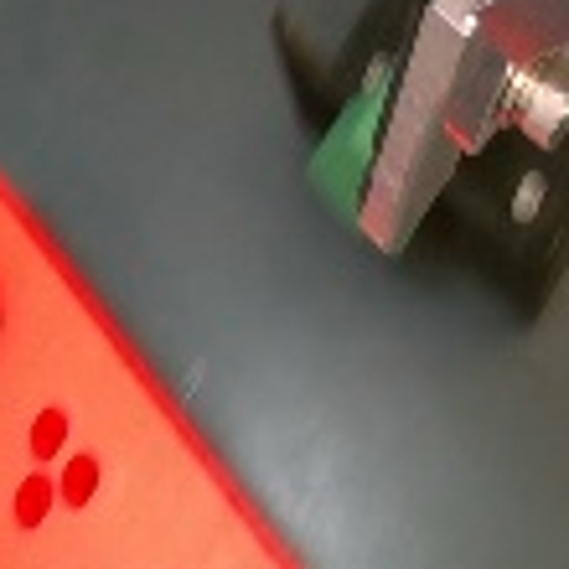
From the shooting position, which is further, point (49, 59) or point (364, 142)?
point (49, 59)

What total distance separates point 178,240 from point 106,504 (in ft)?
0.355

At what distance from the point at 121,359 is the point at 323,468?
0.091 metres

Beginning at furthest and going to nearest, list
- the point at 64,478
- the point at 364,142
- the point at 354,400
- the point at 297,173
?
the point at 297,173 → the point at 354,400 → the point at 64,478 → the point at 364,142

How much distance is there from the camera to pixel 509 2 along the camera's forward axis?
10.0 cm

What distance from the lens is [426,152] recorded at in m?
0.119

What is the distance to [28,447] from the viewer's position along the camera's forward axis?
321 millimetres

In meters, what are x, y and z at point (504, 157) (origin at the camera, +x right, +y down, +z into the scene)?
(0.091, -0.041, 0.359)

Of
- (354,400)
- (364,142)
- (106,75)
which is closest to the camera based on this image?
(364,142)

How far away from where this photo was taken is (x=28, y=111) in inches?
16.30

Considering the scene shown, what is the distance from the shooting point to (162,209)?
1.275 ft

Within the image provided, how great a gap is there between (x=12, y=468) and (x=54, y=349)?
0.039 m

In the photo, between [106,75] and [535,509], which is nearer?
[535,509]

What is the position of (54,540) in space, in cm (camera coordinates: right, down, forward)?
(-8.9, 7.4, 31.2)

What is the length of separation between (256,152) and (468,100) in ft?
0.920

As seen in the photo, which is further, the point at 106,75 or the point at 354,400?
the point at 106,75

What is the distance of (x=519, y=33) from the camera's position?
10.2 centimetres

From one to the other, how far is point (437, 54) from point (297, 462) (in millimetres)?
260

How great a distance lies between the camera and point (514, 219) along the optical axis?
0.350m

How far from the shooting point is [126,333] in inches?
14.90

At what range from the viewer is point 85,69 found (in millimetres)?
413

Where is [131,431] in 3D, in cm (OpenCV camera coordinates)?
(-5.9, 4.3, 31.5)

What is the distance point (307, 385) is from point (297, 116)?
91mm
